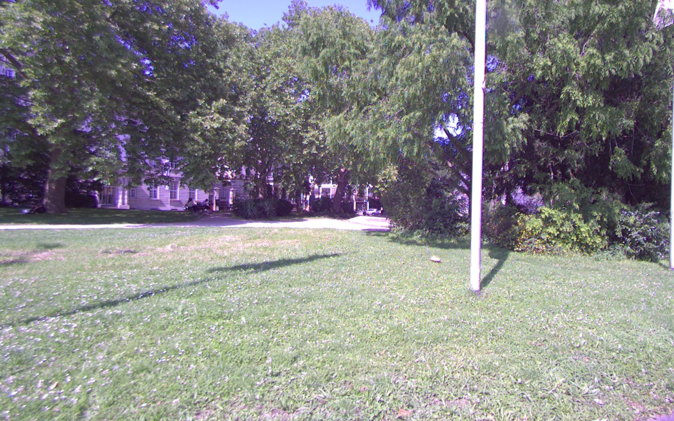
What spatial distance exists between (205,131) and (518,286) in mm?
20851

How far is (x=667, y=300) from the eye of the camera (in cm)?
567

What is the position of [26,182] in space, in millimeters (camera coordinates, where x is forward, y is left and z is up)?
(31104, 24141, 2108)

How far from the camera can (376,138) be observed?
1138 cm

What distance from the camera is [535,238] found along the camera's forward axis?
11.1 m

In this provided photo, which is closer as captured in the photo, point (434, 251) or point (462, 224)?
point (434, 251)

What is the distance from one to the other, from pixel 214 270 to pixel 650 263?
10873mm

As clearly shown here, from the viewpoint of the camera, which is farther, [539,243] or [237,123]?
[237,123]

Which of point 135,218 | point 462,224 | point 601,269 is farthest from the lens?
point 135,218

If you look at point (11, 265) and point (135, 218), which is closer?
point (11, 265)

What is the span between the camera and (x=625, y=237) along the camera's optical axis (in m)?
11.0

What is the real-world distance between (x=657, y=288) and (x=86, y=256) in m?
10.1

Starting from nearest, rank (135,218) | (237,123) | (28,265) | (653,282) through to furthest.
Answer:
(28,265) < (653,282) < (135,218) < (237,123)

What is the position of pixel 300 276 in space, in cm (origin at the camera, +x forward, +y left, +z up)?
(640, 60, -105)

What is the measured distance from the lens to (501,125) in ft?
29.8

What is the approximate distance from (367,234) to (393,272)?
8.54 meters

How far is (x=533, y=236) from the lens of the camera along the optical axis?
1107cm

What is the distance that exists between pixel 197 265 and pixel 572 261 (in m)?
8.95

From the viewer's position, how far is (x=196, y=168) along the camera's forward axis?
2270cm

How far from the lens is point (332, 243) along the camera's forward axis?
11.7 metres

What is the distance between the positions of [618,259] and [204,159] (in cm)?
2041

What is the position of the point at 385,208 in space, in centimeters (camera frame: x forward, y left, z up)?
(1725, -220, 9)

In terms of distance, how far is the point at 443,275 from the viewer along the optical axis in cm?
696
